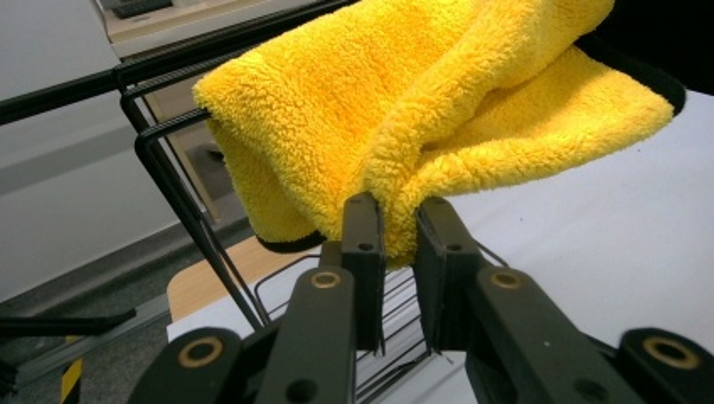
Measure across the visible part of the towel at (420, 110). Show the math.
Actual span ≈ 14.0 cm
Opposite edges: (243, 199), (603, 19)
Span in pixels = √((603 - 243)² + (199 - 19)²) = 402 px
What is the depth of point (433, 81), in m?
0.100
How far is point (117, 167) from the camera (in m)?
1.191
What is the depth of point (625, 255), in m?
0.362
